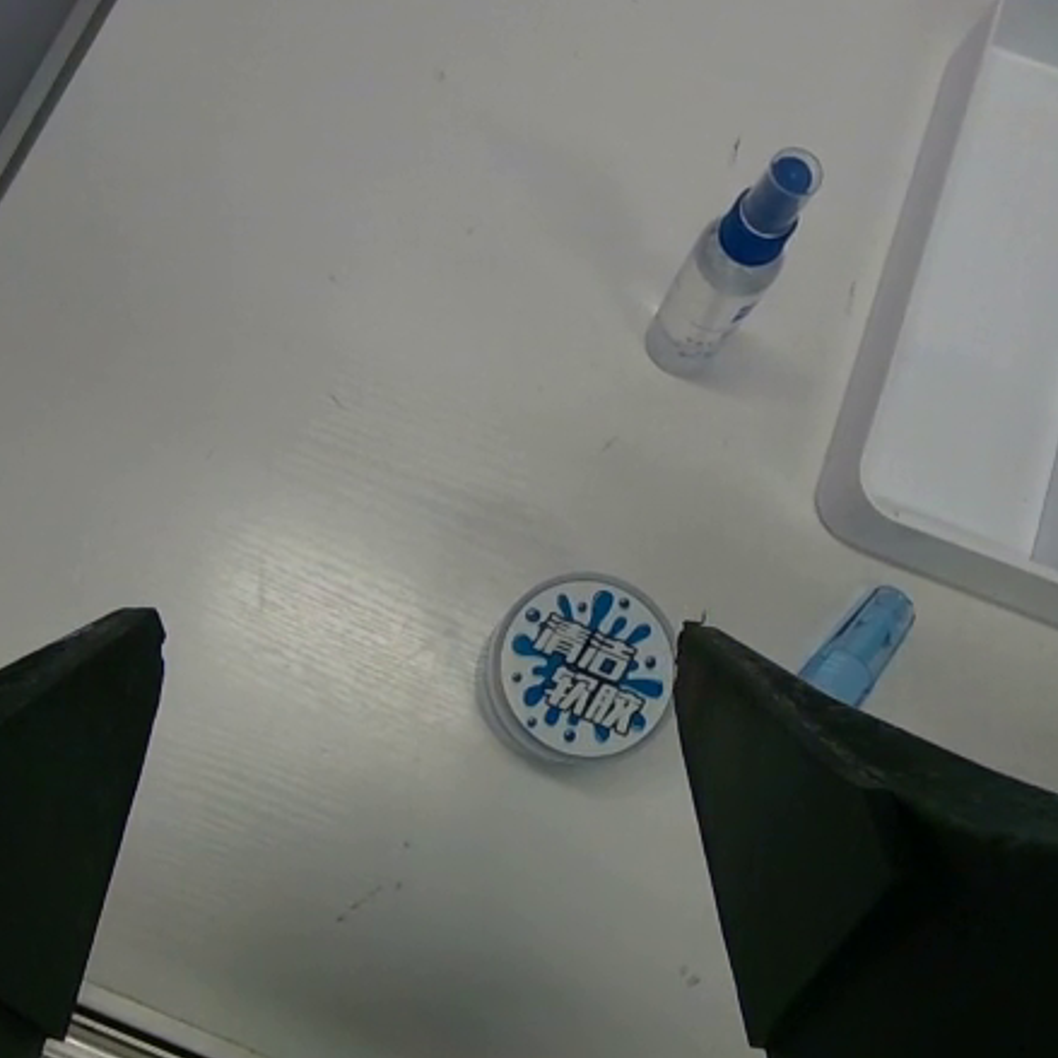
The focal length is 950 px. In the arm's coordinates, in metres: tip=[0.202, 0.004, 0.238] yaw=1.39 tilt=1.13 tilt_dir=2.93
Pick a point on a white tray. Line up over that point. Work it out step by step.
White tray: at (1025, 451)
Going straight down, the gripper lands at: (401, 719)
Error right in the image ≈ 0.267 m
Error up in the image ≈ 0.116 m
Image right, in the arm's axes = (cos(yaw), sin(yaw)) = (cos(1.39), sin(1.39)) = (0.180, 0.984)
Image up, in the arm's axes = (-sin(yaw), cos(yaw)) = (-0.984, 0.180)
Move = error right · image right + error up · image up = 0.267 · (0.180, 0.984) + 0.116 · (-0.984, 0.180) = (-0.066, 0.284) m
New position = tip + move = (0.202, 0.004) + (-0.066, 0.284) = (0.136, 0.288) m
Distance to move = √((-0.066)² + 0.284²) = 0.292 m
Lined up before moving (within 0.02 m)? 0.292 ≥ 0.02, so no
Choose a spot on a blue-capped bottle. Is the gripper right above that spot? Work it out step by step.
Blue-capped bottle: at (731, 266)
Going straight down, the gripper lands at: (401, 719)
Error right in the image ≈ 0.110 m
Error up in the image ≈ 0.150 m
Image right, in the arm's axes = (cos(yaw), sin(yaw)) = (cos(1.39), sin(1.39)) = (0.180, 0.984)
Image up, in the arm's axes = (-sin(yaw), cos(yaw)) = (-0.984, 0.180)
Move = error right · image right + error up · image up = 0.110 · (0.180, 0.984) + 0.150 · (-0.984, 0.180) = (-0.128, 0.135) m
New position = tip + move = (0.202, 0.004) + (-0.128, 0.135) = (0.074, 0.139) m
Distance to move = √((-0.128)² + 0.135²) = 0.186 m
Lined up (within 0.02 m)? 0.186 ≥ 0.02, so no
